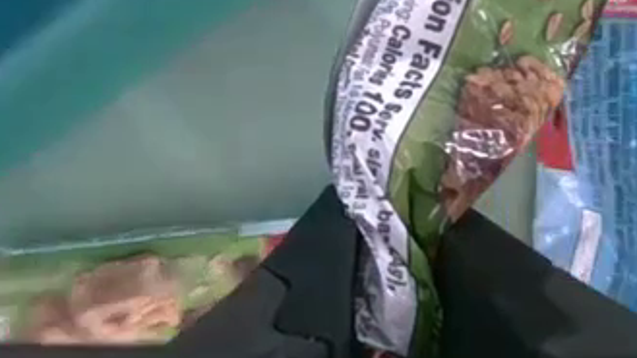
The granola bar at (475, 59) is less than 20 centimetres from camera, true?
Answer:
Yes
Less than 3 centimetres between the lens and point (529, 314)?
Answer:
No
How far is point (190, 20) from me, looking through this camera?
Answer:
15.8 centimetres
please estimate depth for point (33, 277)
Answer:
16.3 centimetres
